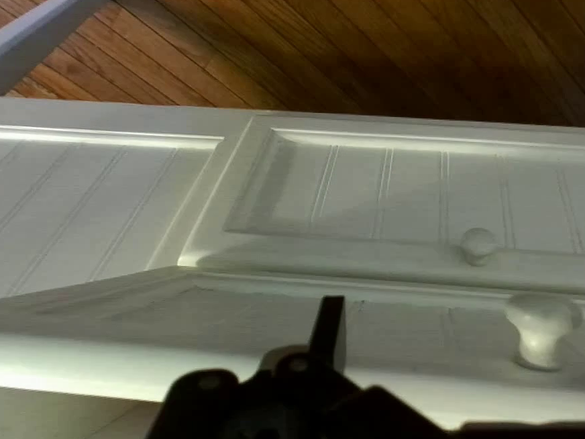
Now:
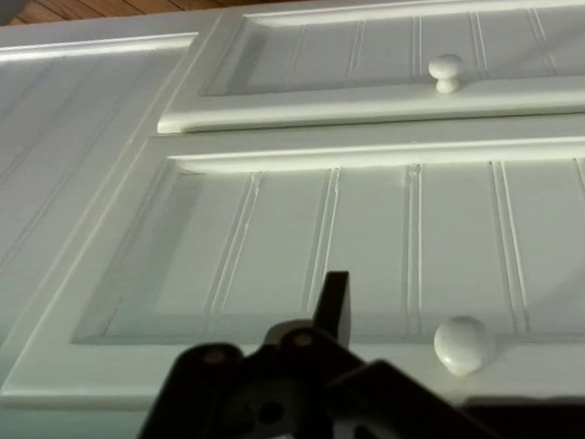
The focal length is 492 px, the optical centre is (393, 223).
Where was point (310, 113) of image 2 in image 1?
[337, 268]
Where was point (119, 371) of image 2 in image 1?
out of view
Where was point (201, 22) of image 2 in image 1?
[228, 124]
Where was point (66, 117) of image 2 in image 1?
[81, 222]
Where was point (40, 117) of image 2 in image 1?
[53, 216]
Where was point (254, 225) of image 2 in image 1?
hidden
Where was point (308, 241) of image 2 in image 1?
hidden
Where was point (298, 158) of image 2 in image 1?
hidden
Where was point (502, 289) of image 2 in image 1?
out of view
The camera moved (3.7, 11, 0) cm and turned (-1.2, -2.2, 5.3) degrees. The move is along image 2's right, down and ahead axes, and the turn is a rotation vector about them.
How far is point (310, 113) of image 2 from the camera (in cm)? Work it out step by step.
Match in image 1: (337, 268)
Lens distortion: small
Corrected for the turn = (337, 268) rotated by (1.2, 2.2, -5.3) degrees = (360, 262)
Shift in y = 262 - 113 = 149 px
Pixels from centre = 262 - 223 = 39 px
Depth = (focal length · move down - pixels from centre · move ahead) / shift = (492 · 11 - 39 · 0) / 149 = (5412 - 0) / 149 = 5412 / 149 = 36.3 cm
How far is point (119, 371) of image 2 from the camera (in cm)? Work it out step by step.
Match in image 1: out of view, so can't triangulate
Depth by eye ≈ 24.8 cm
